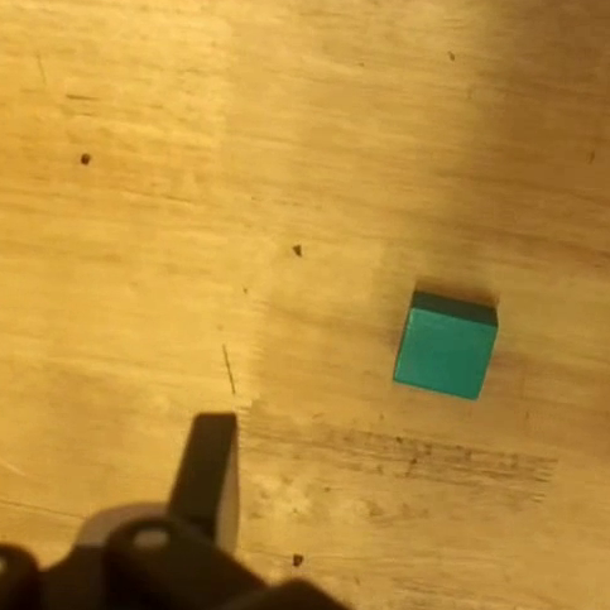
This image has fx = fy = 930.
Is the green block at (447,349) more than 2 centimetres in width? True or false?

true

